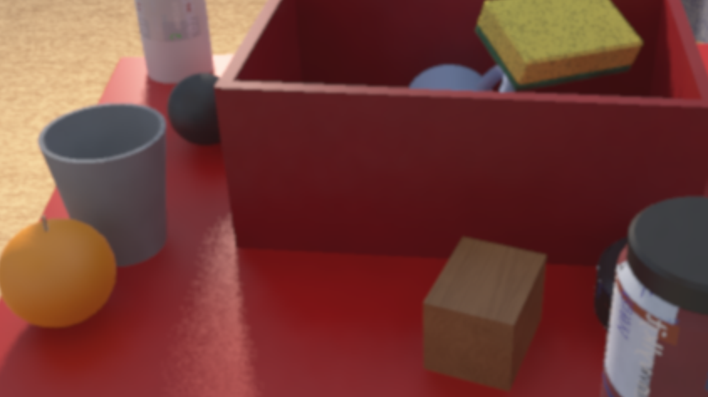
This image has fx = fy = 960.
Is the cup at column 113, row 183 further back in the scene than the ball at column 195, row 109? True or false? false
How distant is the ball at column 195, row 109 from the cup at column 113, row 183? 15.0 cm
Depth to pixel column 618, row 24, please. 65.3 cm
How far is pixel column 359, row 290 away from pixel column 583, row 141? 16.7 cm
